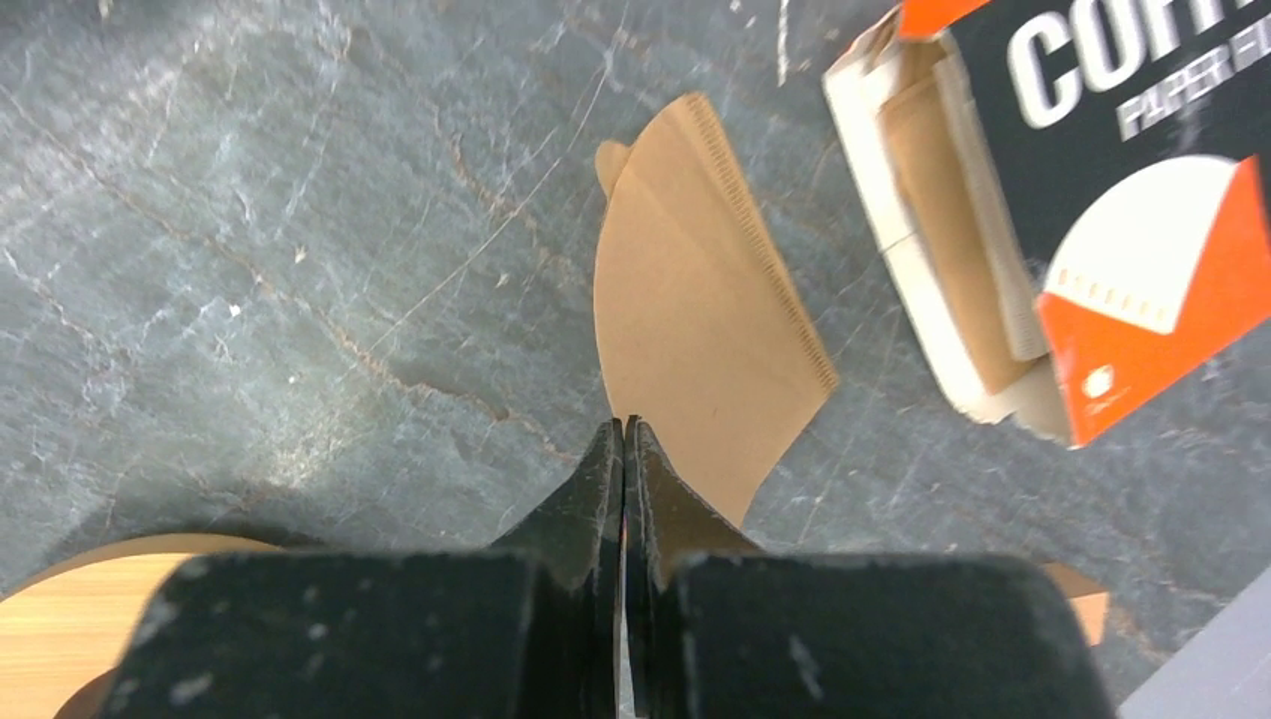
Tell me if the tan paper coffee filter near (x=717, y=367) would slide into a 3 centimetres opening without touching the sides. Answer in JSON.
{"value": false}
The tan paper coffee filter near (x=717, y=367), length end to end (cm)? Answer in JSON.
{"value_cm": 12.9}
